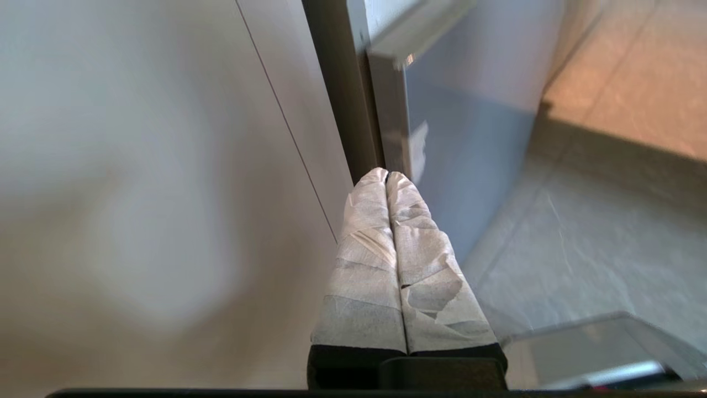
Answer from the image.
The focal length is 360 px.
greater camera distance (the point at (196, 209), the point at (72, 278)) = the point at (196, 209)
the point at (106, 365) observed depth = 34.5 centimetres
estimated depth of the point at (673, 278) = 96.0 centimetres
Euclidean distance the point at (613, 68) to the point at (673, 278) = 88.5 centimetres
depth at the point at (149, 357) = 38.4 centimetres
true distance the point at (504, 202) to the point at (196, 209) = 104.9 centimetres
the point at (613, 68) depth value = 142.5 centimetres
